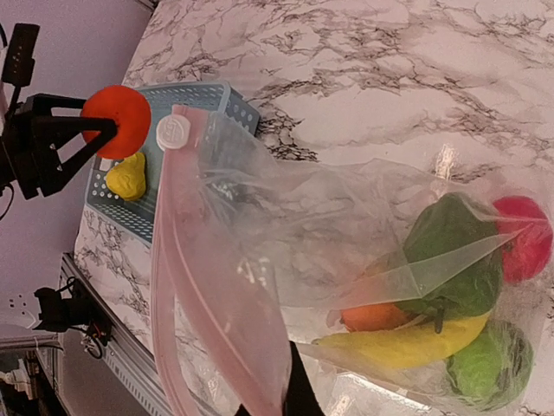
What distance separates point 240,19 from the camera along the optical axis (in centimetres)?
43.6

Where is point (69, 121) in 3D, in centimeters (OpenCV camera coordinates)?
(-16.4, -6.8, 20.0)

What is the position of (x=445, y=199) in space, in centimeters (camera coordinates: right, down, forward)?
(17.0, -0.6, 25.5)

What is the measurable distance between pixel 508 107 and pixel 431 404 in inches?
12.44

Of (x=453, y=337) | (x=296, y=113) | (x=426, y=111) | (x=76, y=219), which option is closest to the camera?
(x=453, y=337)

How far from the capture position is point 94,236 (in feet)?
1.933

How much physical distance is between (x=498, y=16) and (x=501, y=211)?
23.5cm

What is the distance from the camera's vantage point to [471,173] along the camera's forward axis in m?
0.247

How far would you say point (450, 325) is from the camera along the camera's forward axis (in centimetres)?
20.2

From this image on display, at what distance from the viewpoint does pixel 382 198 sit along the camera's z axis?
29.2 centimetres

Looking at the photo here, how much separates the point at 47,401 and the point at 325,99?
6.349 ft

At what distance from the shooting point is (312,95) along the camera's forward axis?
0.349 meters

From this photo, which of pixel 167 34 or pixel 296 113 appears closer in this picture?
pixel 296 113

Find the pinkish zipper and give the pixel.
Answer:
(177, 261)

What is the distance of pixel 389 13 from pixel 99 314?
73.8 cm

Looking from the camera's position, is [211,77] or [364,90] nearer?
[364,90]

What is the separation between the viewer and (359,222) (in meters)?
0.304

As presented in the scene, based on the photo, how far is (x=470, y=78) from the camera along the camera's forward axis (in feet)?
0.822

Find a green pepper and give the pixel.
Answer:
(450, 247)
